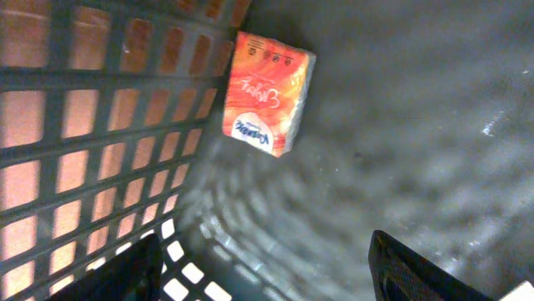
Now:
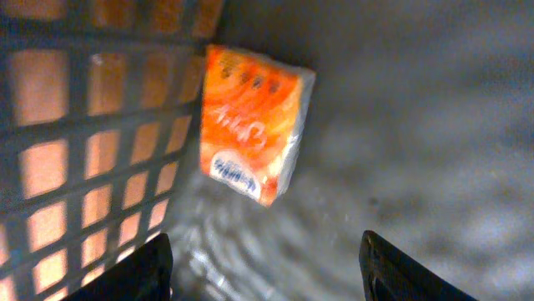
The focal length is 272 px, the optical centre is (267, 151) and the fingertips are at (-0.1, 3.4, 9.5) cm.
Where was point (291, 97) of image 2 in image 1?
[300, 68]
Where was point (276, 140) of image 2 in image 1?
[287, 102]
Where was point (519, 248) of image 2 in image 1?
[458, 182]
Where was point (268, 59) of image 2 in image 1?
[283, 43]
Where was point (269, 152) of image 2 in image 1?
[281, 113]
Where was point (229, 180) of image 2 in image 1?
[246, 138]
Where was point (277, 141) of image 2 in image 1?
[287, 104]
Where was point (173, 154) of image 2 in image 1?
[201, 120]
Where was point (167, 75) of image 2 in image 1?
[208, 52]
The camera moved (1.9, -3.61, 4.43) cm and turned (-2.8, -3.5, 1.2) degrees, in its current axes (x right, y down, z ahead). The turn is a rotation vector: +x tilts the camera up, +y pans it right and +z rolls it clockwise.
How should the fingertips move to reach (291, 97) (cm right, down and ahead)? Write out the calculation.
In image 1: (300, 68)
Lens distortion: small
With the camera's turn undone = (300, 68) rotated by (2.8, 3.5, -1.2) degrees = (316, 52)
Disparity in y = 52 - 97 = -45 px
Pixels from centre = 52 - 151 = -99 px
Depth = (focal length × move down - pixels from centre × move ahead) / disparity = (272 × (-3.61) - (-99) × 4.43) / (-45) = (-981.92 - (-438.57)) / (-45) = -543.35 / (-45) = 12.1 cm
Right of the camera = (x - centre x) × depth / focal length = (291 - 267) × 12.1 / 272 = 1.1 cm
Down from the camera = (y - centre y) × depth / focal length = (97 - 151) × 12.1 / 272 = -2.4 cm
Offset = (right, down, depth) - fingertips = (1.1, -2.4, 12.1) - (-0.1, 3.4, 9.5) = (1.2, -5.8, 2.6) cm
If I closed now, would that point be between the fingertips? no
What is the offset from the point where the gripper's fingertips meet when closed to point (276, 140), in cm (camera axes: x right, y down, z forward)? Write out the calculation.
In image 1: (287, 102)
Lens distortion: small
With the camera's turn undone = (287, 102) rotated by (2.8, 3.5, -1.2) degrees = (303, 87)
Disparity in y = 87 - 140 = -53 px
Pixels from centre = 87 - 151 = -64 px
Depth = (focal length × move down - pixels from centre × move ahead) / disparity = (272 × (-3.61) - (-64) × 4.43) / (-53) = (-981.92 - (-283.52)) / (-53) = -698.4 / (-53) = 13.2 cm
Right of the camera = (x - centre x) × depth / focal length = (276 - 267) × 13.2 / 272 = 0.4 cm
Down from the camera = (y - centre y) × depth / focal length = (140 - 151) × 13.2 / 272 = -0.5 cm
Offset = (right, down, depth) - fingertips = (0.4, -0.5, 13.2) - (-0.1, 3.4, 9.5) = (0.5, -3.9, 3.7) cm
If I closed now, would that point be between the fingertips? no
